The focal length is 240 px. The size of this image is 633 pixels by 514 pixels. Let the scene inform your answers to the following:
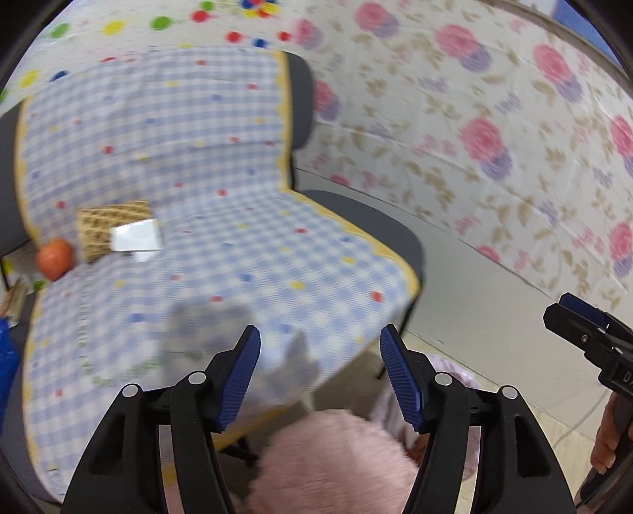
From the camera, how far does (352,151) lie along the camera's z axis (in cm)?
66.1

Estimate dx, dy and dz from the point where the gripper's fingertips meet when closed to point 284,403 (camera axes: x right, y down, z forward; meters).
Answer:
(-0.033, 0.093, 0.077)

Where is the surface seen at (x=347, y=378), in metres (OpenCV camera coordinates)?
(0.088, 0.331, 0.684)

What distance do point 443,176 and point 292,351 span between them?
0.558m

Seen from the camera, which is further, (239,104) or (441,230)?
(441,230)

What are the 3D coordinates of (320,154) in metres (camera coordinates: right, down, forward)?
(0.006, -0.375, 0.732)

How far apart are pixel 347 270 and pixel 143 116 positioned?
0.425m

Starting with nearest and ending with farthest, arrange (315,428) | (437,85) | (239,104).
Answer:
(315,428), (239,104), (437,85)

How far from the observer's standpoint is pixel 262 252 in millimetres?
332

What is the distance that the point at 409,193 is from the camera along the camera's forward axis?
0.616 m

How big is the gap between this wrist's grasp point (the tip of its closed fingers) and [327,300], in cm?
14.7

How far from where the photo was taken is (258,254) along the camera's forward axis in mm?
328

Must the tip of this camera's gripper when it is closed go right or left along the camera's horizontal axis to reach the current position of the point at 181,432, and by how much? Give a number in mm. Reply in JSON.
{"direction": "left", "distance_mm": 36}

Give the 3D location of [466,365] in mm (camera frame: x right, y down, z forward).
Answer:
(539, 350, 724)

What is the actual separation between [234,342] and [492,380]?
922 millimetres

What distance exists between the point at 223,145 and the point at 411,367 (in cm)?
47.4

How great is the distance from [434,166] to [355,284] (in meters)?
0.443

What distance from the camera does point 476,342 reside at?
0.662 m

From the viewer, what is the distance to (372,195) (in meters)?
0.691

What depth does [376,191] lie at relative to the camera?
679mm

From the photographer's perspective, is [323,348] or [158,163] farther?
[158,163]

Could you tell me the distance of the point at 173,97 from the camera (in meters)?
0.290

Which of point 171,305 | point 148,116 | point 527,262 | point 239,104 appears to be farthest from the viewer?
point 527,262

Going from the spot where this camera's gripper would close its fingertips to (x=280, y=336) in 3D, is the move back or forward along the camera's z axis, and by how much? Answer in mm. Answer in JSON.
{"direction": "forward", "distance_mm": 99}

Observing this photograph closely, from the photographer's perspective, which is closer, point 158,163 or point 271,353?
point 271,353

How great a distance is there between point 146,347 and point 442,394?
22.8 cm

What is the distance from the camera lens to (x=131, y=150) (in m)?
0.282
